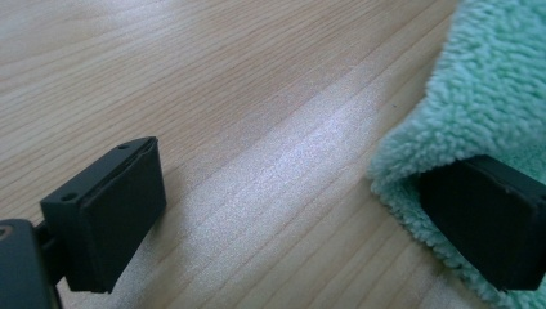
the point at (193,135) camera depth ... 11 cm
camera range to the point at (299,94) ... 12 cm
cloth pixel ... (475,97)
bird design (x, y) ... No bird design visible
